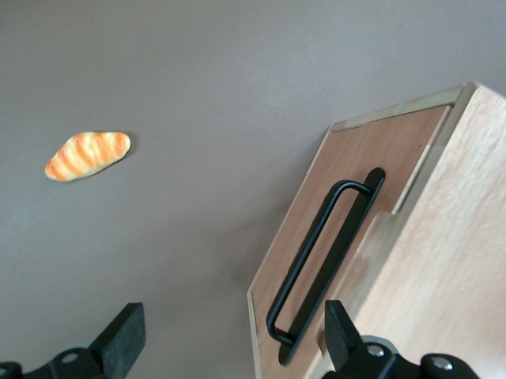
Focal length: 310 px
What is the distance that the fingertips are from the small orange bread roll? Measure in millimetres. 405 mm.
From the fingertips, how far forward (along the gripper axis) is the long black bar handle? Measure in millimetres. 106 mm.
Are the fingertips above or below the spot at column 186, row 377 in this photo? Above.
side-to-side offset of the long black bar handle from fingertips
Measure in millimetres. Right: 57 mm.
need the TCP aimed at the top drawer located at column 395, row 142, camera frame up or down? Up.
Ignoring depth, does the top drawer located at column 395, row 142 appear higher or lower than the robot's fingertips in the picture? Higher.
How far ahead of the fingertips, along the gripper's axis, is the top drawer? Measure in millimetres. 126 mm.
